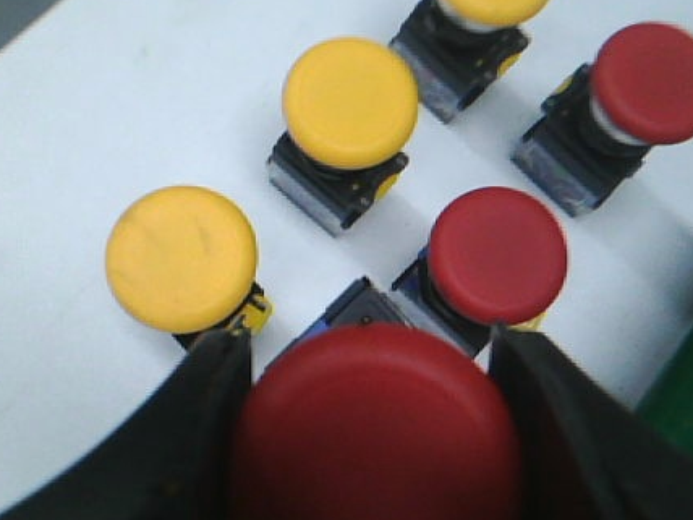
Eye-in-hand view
**Question:** Which one is more in the foreground, the spot at (x=680, y=55) or the spot at (x=335, y=391)?
**Answer:** The spot at (x=335, y=391).

**Question:** which of the spot at (x=544, y=88) and the spot at (x=327, y=107) does the camera see from farther away
**Answer:** The spot at (x=544, y=88).

**Question:** What's the depth to the spot at (x=269, y=133)?
**Answer:** 11.5 inches.

**Question:** Which of the two, the spot at (x=345, y=272) or the spot at (x=222, y=462), is further from the camera?
**Answer:** The spot at (x=345, y=272).

**Question:** Measure the straight-line distance from the spot at (x=222, y=462) to the spot at (x=345, y=272).
**Answer:** 7.1 inches.

**Question:** Estimate the real-world distance between the spot at (x=680, y=55) and the spot at (x=335, y=391).
**Answer:** 7.0 inches.

